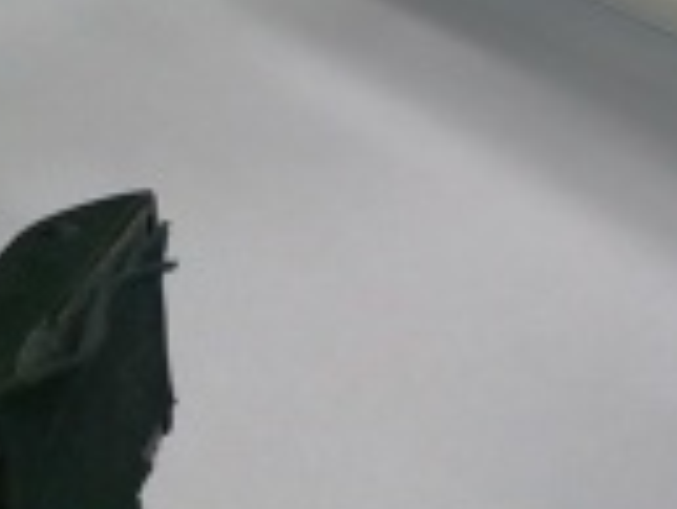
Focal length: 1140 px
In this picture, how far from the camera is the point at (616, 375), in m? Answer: Roughly 0.271 m.
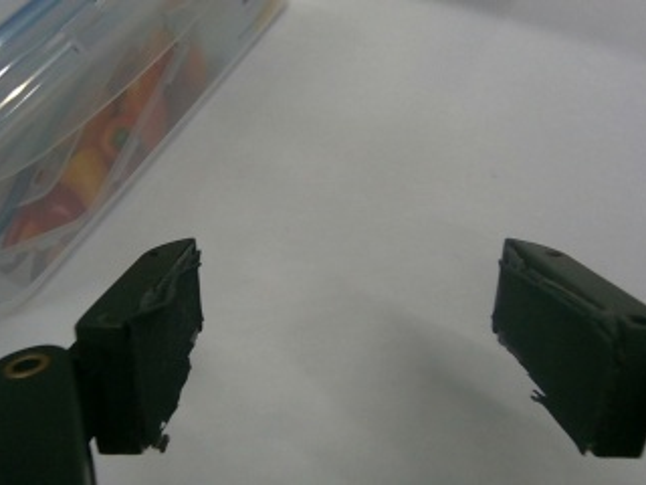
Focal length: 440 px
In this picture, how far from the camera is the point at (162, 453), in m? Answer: Roughly 0.123 m.
